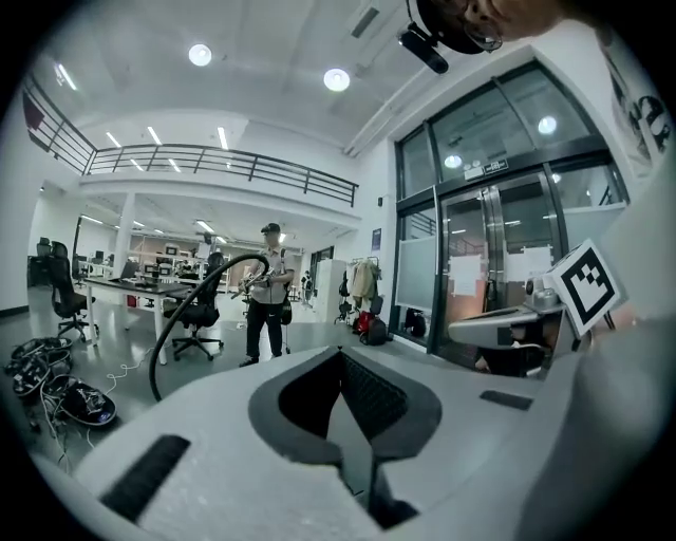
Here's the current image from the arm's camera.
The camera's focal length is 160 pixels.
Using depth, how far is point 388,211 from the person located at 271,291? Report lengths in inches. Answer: It comes to 106.6 inches.
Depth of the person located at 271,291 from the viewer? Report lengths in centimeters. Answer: Around 162.5 centimeters.
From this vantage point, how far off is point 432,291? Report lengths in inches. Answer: The camera is 95.8 inches from point 432,291.
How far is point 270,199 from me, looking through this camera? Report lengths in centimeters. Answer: It's roughly 308.3 centimeters from the lens.
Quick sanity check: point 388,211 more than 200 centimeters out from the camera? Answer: Yes.
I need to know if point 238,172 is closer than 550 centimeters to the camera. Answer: Yes.
